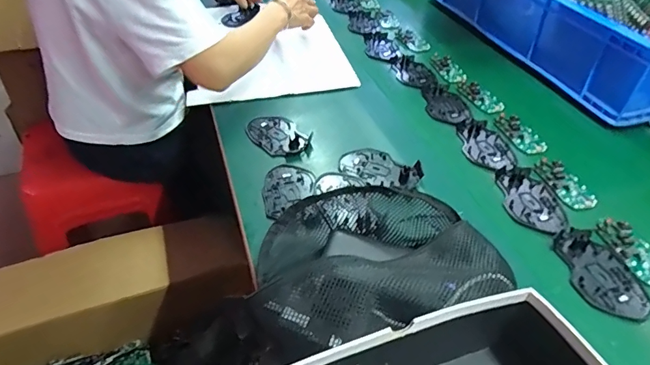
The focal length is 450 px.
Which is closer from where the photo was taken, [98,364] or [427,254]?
[427,254]

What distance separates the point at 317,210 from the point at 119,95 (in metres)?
0.48

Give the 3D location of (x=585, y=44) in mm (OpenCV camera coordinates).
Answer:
(424, -228, 751)

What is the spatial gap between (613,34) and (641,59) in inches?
2.42

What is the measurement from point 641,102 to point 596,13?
156 mm

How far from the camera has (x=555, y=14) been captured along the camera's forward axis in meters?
0.80

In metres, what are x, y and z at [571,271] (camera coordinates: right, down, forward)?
(0.280, 0.101, 0.531)

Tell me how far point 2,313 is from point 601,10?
1.11 metres

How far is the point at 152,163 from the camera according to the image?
924mm

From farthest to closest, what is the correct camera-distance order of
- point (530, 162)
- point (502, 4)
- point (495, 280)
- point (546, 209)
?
point (502, 4)
point (530, 162)
point (546, 209)
point (495, 280)

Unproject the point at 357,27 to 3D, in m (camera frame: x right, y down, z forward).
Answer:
(0.072, -0.355, 1.012)

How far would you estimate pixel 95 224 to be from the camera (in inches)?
39.11

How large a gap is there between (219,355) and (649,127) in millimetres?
859

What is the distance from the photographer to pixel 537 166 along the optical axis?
0.66m

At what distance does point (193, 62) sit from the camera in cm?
67.1

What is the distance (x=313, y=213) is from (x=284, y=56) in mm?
451

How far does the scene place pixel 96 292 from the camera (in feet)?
2.66

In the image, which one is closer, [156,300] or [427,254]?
[427,254]

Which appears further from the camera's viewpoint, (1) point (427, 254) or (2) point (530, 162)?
(2) point (530, 162)

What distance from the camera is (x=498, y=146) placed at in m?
0.70

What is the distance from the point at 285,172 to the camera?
633 mm

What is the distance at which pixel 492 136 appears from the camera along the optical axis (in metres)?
0.72

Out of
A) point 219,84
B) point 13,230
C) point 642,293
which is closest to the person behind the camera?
point 642,293
